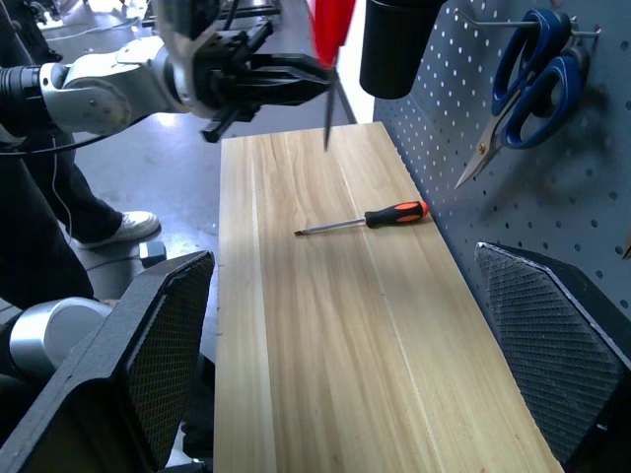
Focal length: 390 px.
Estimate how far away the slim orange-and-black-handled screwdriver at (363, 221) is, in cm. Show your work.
True size ≈ 17.7 cm
Endpoints: (296, 235), (428, 208)
Size in pixels = sqrt((428 - 296)^2 + (235 - 208)^2) = 135 px
Depth = focal length * true size / size in pixels = 390 * 17.7 / 135 = 51.1 cm
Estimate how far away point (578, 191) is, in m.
0.251
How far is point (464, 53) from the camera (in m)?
0.368
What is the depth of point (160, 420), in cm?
6.8
